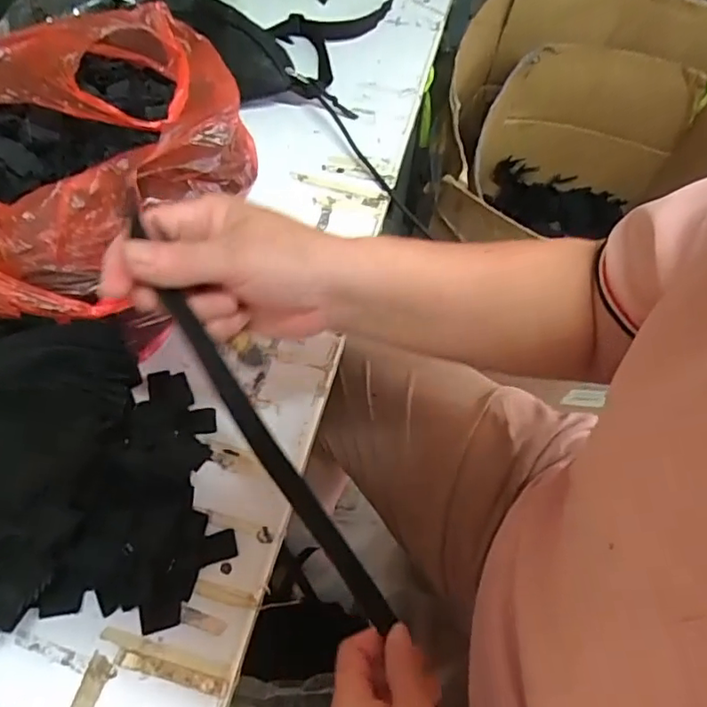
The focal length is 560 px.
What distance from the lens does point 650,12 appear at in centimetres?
109.1

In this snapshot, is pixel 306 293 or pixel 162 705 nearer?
pixel 306 293

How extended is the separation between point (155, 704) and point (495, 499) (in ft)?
1.00

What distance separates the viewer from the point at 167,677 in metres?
0.36

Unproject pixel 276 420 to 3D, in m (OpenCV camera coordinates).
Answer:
(-0.063, 0.053, 0.449)

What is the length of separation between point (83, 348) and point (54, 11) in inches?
19.48

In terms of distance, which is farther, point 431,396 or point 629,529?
point 431,396

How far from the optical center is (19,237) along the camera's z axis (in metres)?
0.35

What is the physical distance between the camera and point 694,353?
257mm

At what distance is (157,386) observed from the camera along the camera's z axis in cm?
45.2

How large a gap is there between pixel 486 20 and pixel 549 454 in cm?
91.1

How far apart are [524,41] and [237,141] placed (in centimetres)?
98.6

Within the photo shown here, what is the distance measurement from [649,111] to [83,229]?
4.009 ft

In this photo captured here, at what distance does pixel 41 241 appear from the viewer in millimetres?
354

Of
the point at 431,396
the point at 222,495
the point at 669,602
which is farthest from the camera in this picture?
the point at 431,396

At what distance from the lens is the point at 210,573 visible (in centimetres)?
38.8

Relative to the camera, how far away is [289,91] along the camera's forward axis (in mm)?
599

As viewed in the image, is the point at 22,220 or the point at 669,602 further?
the point at 22,220

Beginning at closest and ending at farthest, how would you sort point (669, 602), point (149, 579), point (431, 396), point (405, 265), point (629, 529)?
point (669, 602) < point (629, 529) < point (405, 265) < point (149, 579) < point (431, 396)

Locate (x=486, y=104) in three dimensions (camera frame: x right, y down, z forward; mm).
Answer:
(302, -578, 1323)

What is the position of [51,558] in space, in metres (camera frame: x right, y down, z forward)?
(-0.184, 0.124, 0.330)

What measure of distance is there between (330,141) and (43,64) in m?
0.29

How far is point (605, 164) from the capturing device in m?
1.31
